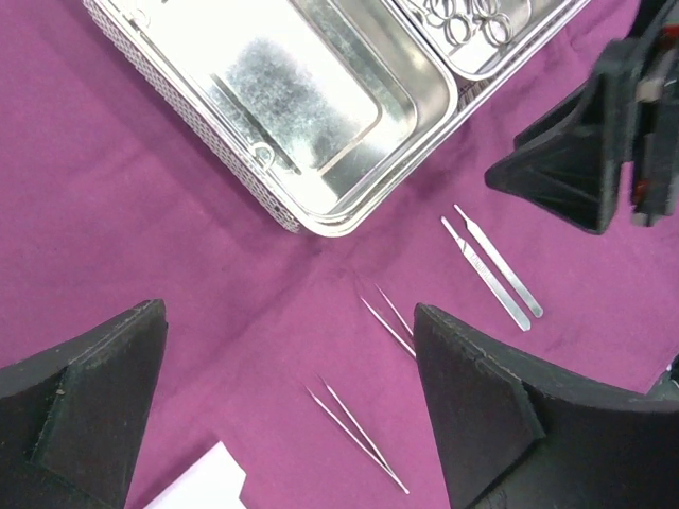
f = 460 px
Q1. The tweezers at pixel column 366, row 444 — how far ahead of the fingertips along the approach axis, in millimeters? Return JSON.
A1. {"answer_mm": 33}

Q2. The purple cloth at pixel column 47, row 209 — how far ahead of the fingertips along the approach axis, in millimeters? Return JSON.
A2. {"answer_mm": 142}

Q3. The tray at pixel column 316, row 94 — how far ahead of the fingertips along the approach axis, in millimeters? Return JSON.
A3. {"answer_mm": 246}

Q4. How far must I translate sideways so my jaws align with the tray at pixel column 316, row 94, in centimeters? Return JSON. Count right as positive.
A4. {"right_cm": 1.9}

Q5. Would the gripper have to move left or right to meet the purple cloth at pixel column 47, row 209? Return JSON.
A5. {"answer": "left"}

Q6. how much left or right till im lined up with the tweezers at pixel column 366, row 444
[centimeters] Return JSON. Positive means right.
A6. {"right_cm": 5.7}

